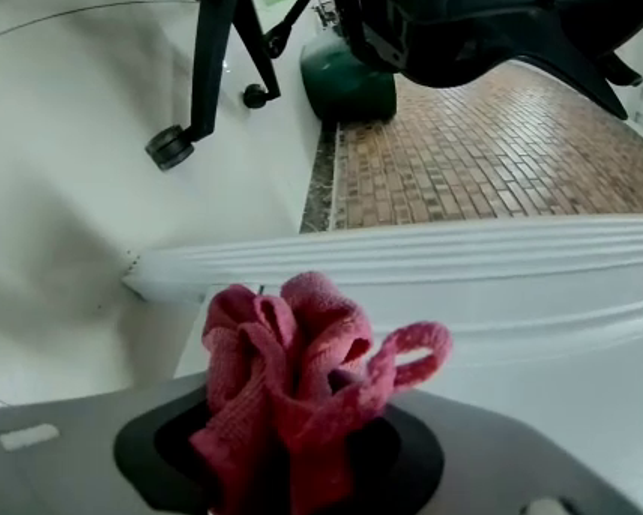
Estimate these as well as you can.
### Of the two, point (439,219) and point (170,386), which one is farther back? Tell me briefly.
I'd go with point (439,219).

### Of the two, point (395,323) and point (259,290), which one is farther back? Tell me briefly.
I'd go with point (259,290).

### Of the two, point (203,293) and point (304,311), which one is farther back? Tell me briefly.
I'd go with point (203,293).

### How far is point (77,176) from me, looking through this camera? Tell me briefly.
Roughly 16.1cm.

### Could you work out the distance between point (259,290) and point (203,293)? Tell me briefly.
I get 6.7cm.

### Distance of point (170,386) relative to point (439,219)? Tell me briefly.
Straight line: 85.9cm.

